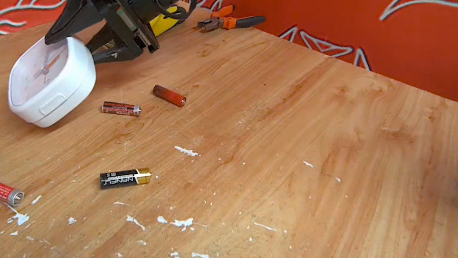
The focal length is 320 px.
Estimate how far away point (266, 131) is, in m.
0.41
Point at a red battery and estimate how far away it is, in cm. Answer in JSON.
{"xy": [1, 191], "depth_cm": 29.0}
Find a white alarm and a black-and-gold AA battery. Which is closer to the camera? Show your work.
White alarm: at (51, 78), depth ≈ 35.7 cm
Black-and-gold AA battery: at (137, 175), depth ≈ 31.6 cm
Comparison: 31.6 < 35.7
Answer: black-and-gold AA battery
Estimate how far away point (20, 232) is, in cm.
27.4
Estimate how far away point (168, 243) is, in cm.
27.5
